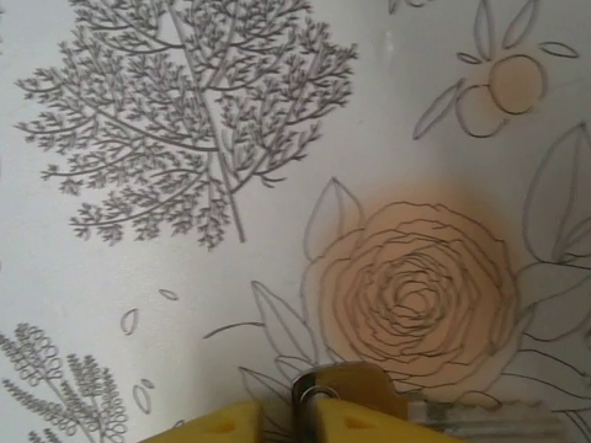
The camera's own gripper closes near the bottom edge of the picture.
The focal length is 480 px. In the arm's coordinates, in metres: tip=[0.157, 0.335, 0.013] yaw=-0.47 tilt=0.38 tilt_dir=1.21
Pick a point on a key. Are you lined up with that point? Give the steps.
Key: at (349, 387)
Where the gripper would land: (290, 418)
Gap right in the picture ~ 0.011 m
Gap up in the picture ~ 0.007 m
Picture right, in the arm's axes = (cos(yaw), sin(yaw)) = (cos(-0.47), sin(-0.47)) = (0.892, -0.453)
Picture up, in the arm's axes = (-sin(yaw), cos(yaw)) = (0.453, 0.892)
Move = gap right * picture right + gap up * picture up = 0.011 * (0.892, -0.453) + 0.007 * (0.453, 0.892) = (0.013, 0.001) m
Target = tip + move = (0.157, 0.335) + (0.013, 0.001) = (0.170, 0.336) m
Distance to move = sqrt(0.013**2 + 0.001**2) = 0.013 m
Lined up (within 0.02 m)? 0.013 < 0.02, so yes
